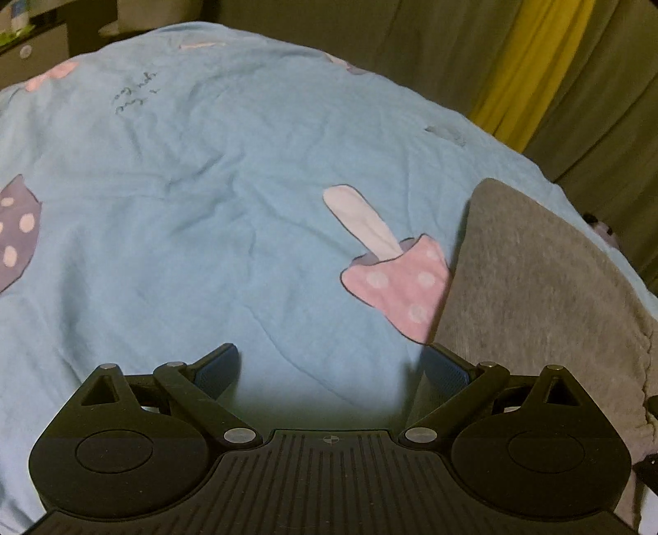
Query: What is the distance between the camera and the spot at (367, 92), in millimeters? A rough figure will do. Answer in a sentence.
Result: By my estimate, the spot at (367, 92) is 398 millimetres from the camera.
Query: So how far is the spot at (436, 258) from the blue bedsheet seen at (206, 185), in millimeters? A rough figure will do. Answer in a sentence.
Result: The real-world distance between the spot at (436, 258) and the blue bedsheet seen at (206, 185) is approximately 200 millimetres.
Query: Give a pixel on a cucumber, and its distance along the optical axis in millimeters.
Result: I don't see any cucumber in this image.
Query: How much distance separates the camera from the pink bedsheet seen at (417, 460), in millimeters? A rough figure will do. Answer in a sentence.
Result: I can't tell, because I don't see any pink bedsheet.
